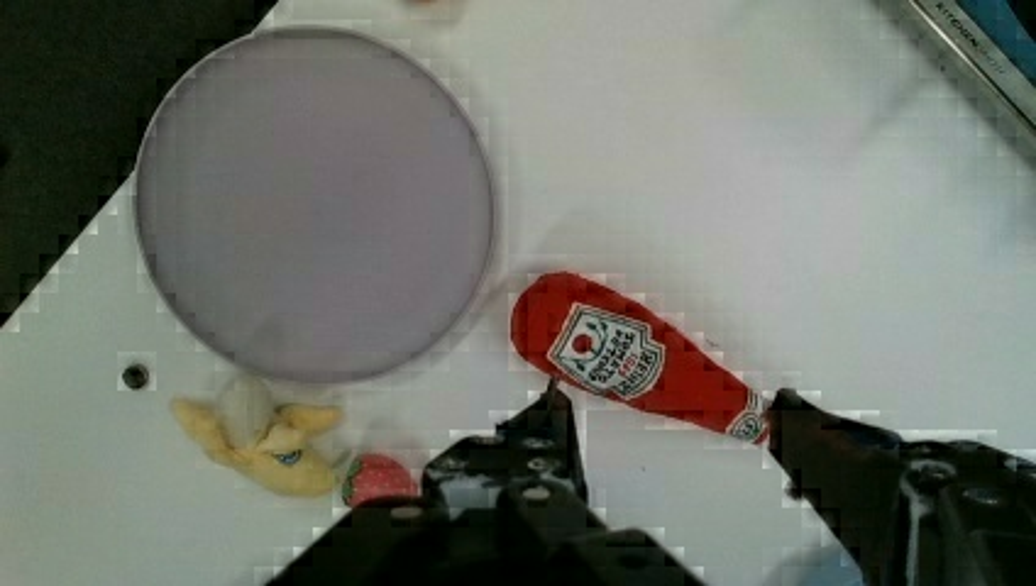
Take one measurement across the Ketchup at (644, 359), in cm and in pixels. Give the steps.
Actual span ≈ 6.0 cm
Edges: (628, 404), (661, 317)
Apparent span = √((661 − 628)² + (404 − 317)²) = 93 px
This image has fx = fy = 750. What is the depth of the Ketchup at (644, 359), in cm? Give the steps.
Distance from the camera = focal length × actual span / apparent span = 750 × 6.0 / 93 = 48.4 cm
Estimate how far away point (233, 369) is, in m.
0.530
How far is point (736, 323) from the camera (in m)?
0.540
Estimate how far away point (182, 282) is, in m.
0.490
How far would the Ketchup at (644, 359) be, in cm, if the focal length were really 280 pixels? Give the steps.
Distance from the camera = focal length × actual span / apparent span = 280 × 6.0 / 93 = 18.1 cm
